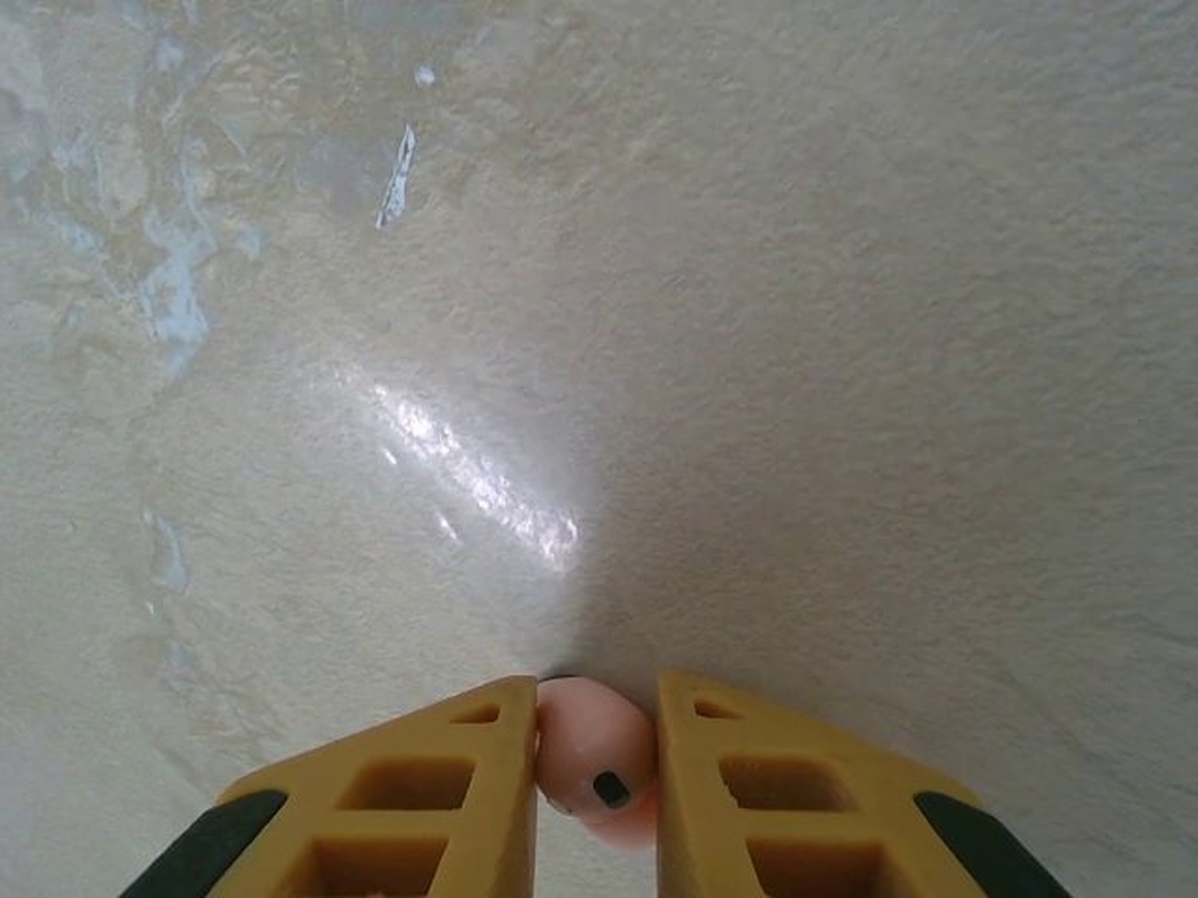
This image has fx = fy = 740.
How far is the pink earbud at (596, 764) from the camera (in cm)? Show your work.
True span ≈ 1.8 cm
Edges: (596, 681), (596, 833)
Apparent span = 833 - 681 = 152 px
Depth = focal length * true span / apparent span = 740 * 1.8 / 152 = 8.8 cm
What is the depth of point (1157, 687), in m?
0.074
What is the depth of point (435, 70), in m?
0.083
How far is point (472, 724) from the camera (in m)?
0.077
